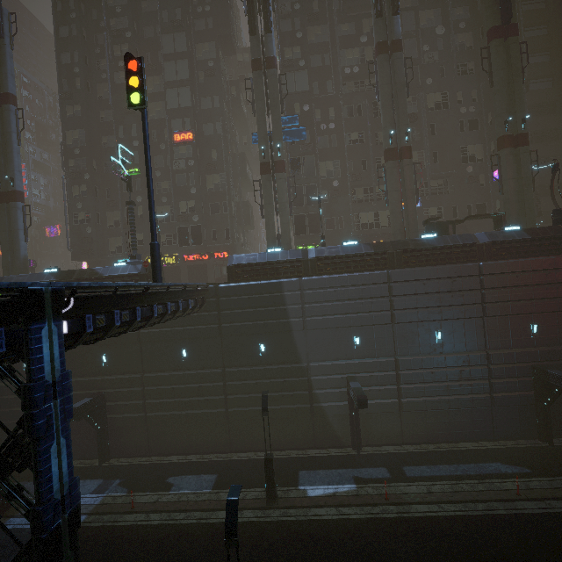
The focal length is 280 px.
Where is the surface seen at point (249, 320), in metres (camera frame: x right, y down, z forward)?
(-2.20, 2.82, 19.84)

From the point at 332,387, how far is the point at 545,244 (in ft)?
57.8

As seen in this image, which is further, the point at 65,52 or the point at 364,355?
the point at 65,52

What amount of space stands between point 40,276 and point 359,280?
2409cm

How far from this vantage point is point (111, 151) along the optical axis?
106ft

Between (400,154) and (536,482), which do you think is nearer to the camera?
(536,482)

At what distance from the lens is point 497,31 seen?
23.0 meters

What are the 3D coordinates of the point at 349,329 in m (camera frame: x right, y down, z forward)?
(4.74, 3.39, 19.56)

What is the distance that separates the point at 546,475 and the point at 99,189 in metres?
44.4

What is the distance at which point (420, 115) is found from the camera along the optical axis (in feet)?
98.6

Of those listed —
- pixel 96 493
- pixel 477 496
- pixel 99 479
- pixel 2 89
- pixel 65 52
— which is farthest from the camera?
pixel 65 52

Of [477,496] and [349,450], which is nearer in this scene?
[477,496]

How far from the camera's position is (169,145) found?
30.4 metres

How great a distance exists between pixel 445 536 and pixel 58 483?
15170 mm

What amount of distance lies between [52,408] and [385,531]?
14.5m

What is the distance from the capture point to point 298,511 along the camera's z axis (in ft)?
47.1

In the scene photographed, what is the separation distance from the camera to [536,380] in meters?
18.1

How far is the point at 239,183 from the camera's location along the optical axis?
34094mm

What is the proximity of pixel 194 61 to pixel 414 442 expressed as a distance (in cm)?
4200

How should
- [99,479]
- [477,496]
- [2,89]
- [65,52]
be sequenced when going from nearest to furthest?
[477,496] < [99,479] < [2,89] < [65,52]

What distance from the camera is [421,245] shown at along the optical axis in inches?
779

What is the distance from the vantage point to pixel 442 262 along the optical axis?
20.3 meters

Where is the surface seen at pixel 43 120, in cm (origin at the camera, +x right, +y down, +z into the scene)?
(-5376, -3627, 6359)
